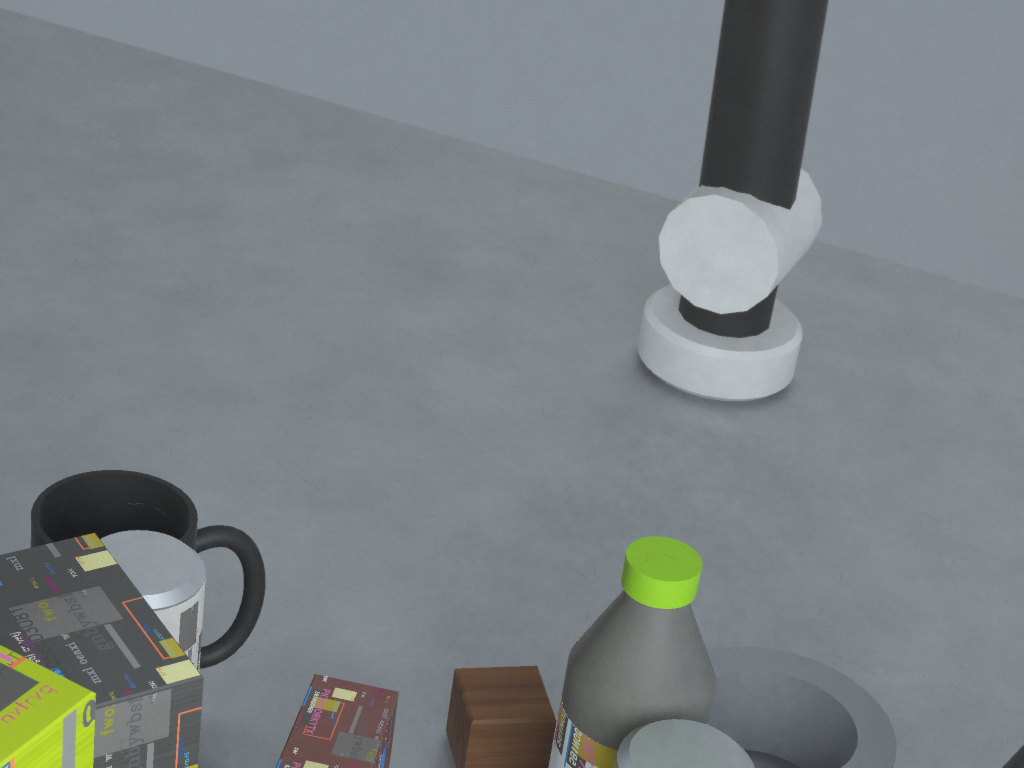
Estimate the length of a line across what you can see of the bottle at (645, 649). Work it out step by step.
Real size ≈ 7.7 cm
Edge pixels: (631, 731), (665, 537)
Apparent size = √((665 − 631)² + (731 − 537)²) = 197 px
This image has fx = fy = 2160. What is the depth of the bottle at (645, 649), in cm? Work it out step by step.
Distance from the camera = focal length × real size ÷ apparent size = 2160 × 7.7 ÷ 197 = 84.4 cm
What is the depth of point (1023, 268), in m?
3.35
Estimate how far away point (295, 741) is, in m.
0.93
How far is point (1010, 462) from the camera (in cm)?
129.6
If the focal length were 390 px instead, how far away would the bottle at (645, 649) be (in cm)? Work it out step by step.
Distance from the camera = focal length × real size ÷ apparent size = 390 × 7.7 ÷ 197 = 15.2 cm
